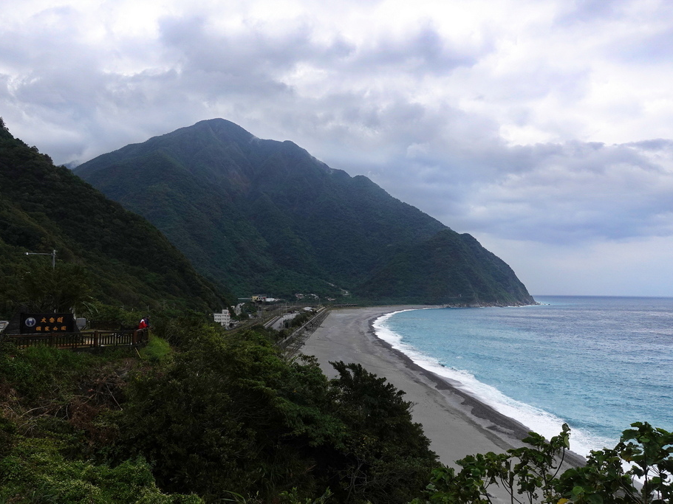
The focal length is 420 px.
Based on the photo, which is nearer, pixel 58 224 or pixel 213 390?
pixel 213 390

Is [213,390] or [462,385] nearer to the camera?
[213,390]

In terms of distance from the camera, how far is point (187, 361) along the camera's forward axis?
9.06 m

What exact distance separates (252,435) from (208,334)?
4372 millimetres

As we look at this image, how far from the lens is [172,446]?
6.94 m

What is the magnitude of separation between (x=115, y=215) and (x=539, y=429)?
50.9m

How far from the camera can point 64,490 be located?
5339 millimetres

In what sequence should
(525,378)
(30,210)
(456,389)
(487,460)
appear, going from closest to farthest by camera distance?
(487,460)
(456,389)
(525,378)
(30,210)

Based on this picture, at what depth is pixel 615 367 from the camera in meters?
34.9

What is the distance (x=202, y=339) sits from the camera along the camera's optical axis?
430 inches

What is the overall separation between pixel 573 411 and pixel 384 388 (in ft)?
53.6

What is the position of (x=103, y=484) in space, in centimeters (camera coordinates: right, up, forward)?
(-331, -331, 587)

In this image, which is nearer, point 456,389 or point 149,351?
point 149,351

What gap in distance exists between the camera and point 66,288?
15650mm

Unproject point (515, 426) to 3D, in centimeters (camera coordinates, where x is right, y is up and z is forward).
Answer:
(785, -768, 1881)

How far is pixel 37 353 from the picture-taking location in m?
9.77

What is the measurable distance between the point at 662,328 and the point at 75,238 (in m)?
86.3

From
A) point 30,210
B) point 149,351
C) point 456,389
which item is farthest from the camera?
point 30,210

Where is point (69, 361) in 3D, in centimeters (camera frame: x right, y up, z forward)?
(-665, -274, 1026)

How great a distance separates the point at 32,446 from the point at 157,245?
4936 centimetres

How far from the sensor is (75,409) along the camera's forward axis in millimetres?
8518

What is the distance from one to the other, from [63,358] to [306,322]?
162 feet

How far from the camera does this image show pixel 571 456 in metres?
15.5
